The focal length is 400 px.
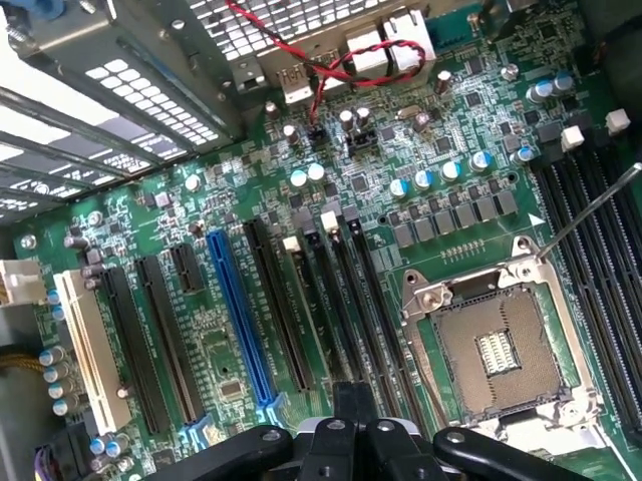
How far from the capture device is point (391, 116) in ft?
0.660

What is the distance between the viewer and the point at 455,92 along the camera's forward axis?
0.649 ft

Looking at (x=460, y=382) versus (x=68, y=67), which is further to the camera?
(x=460, y=382)

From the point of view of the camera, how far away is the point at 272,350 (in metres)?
0.206

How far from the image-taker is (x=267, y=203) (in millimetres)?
207

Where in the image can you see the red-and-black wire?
(342,60)

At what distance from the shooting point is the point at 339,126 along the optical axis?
0.667ft

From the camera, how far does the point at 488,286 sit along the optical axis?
195mm

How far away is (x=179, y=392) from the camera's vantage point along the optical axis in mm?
200

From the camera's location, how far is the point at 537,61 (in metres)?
0.194

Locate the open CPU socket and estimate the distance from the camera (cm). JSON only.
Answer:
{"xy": [497, 351], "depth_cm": 19.4}

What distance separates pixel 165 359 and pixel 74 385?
6.1 centimetres

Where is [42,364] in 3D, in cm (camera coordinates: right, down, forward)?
(-14.8, 6.4, 20.9)

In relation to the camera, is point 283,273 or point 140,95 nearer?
point 140,95

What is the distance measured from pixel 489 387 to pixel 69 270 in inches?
9.07

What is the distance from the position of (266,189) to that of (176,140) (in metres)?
0.050

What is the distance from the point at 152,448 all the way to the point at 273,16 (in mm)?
220

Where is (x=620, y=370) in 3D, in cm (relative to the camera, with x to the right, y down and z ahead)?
(14.4, 6.0, 18.8)

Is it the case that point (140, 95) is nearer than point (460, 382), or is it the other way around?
point (140, 95)
